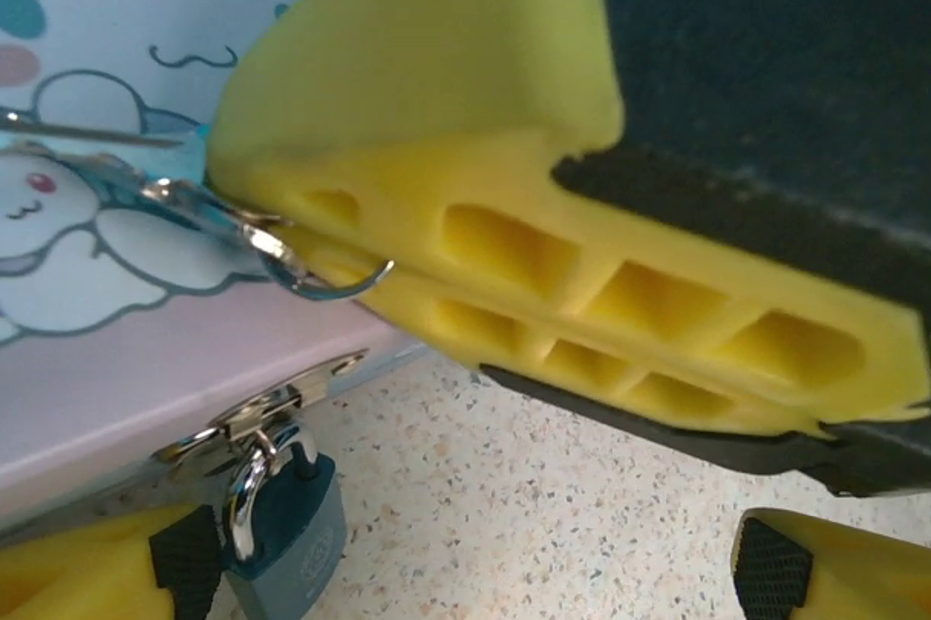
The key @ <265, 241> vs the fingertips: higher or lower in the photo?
higher

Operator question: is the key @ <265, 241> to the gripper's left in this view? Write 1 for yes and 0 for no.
1

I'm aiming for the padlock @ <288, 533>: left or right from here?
left

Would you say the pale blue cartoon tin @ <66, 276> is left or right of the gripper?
left

